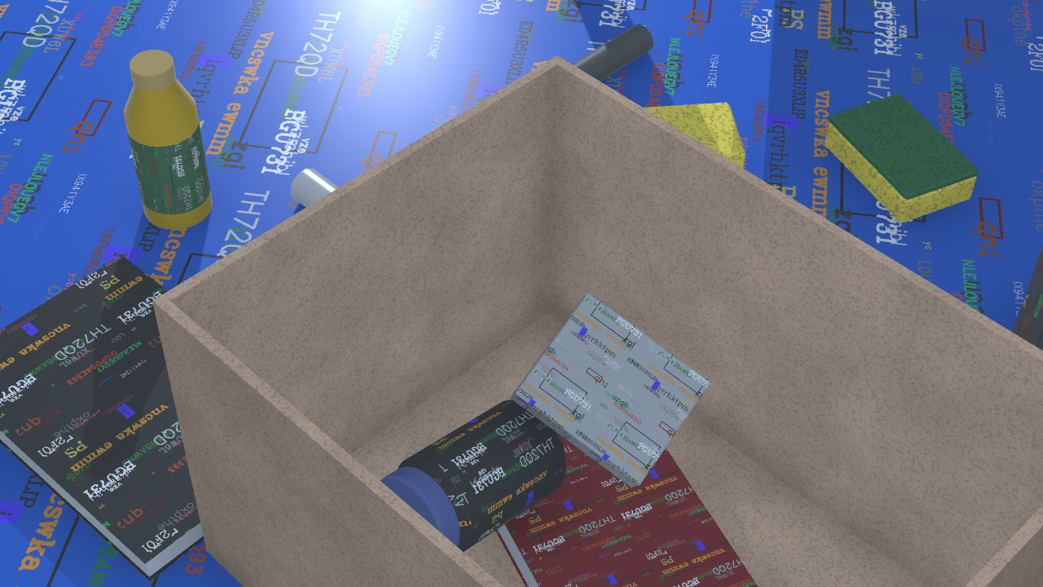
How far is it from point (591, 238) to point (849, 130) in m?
0.296

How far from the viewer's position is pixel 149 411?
1020 mm

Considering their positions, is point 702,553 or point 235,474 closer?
point 235,474

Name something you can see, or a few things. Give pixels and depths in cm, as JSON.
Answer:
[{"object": "book", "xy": [102, 414], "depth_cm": 101.7}, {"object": "box", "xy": [610, 390], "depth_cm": 91.2}]

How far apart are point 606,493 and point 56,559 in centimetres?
33.8

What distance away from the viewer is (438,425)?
1.036 meters

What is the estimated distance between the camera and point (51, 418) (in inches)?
39.92

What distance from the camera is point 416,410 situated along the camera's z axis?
1.045m

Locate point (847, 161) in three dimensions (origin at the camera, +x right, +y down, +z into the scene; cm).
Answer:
(25.3, -10.2, 122.2)

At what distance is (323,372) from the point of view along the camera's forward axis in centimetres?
94.6

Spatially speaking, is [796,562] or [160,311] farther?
[796,562]

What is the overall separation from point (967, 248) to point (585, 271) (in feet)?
1.024

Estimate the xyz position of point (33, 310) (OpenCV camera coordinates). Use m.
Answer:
(-0.335, 0.011, 1.081)

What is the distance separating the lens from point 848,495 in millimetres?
964

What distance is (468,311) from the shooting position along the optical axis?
103.0cm

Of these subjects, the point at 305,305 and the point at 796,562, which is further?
the point at 796,562

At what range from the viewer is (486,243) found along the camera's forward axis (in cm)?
100.4

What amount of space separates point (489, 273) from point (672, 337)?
0.413ft
